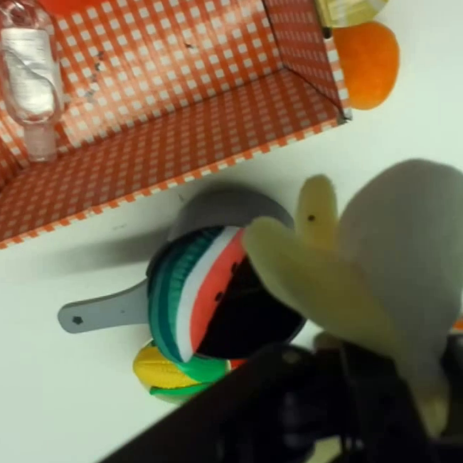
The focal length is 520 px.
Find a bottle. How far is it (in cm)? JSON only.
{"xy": [32, 77], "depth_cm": 34.6}
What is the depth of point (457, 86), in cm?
39.2
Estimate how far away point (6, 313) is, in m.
0.459
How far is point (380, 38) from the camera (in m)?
0.344
